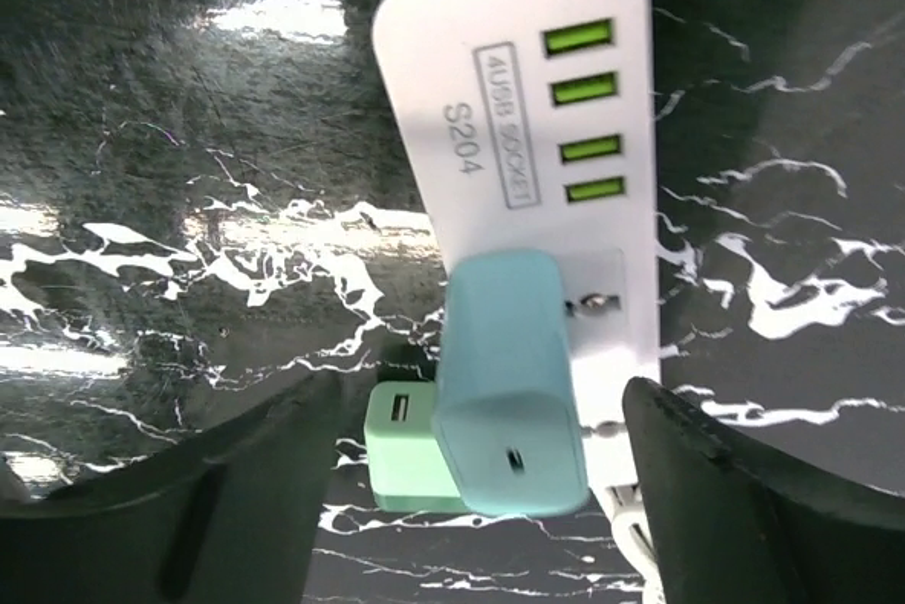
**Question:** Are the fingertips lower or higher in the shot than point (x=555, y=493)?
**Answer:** higher

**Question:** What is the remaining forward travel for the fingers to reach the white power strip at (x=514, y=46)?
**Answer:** 2.3cm

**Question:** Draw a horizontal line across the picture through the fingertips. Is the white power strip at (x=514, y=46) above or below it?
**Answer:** above

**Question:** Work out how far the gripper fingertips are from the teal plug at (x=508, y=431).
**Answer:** 3.6cm

